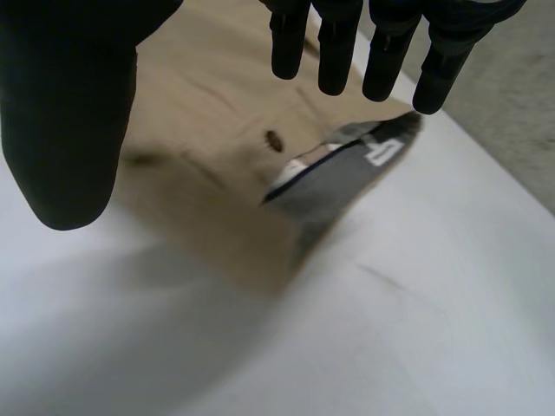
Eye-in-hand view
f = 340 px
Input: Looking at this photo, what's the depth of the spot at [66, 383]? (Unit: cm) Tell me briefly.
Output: Seen from the camera, the spot at [66, 383] lies at a depth of 12.5 cm.
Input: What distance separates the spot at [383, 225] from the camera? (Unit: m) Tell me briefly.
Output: The estimated depth of the spot at [383, 225] from the camera is 0.283 m.
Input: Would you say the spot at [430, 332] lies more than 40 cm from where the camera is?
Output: no
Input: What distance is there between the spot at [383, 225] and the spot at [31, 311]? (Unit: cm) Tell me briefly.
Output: Measured point to point, the spot at [383, 225] and the spot at [31, 311] are 24.0 cm apart.
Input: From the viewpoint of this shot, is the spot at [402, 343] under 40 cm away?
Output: yes
